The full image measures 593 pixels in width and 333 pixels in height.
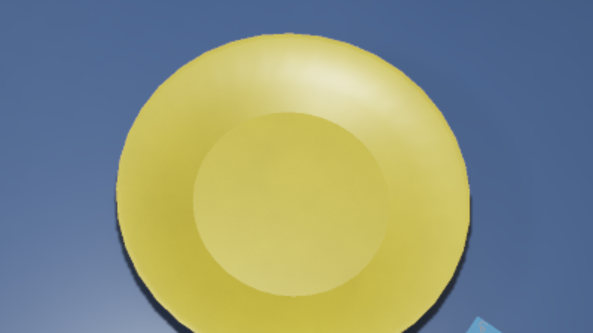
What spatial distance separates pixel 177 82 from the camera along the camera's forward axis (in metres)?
0.829

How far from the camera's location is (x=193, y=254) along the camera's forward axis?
805 millimetres

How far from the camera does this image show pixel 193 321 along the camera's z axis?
781 mm

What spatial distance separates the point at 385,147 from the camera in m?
0.835

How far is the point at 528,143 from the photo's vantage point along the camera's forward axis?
0.850 meters

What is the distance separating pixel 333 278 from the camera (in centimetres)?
81.0

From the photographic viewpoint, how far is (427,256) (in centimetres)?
80.7

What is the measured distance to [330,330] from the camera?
78.9 cm

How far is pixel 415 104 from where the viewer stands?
32.89 inches

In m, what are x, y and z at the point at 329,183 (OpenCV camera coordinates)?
(0.016, 0.009, 0.829)
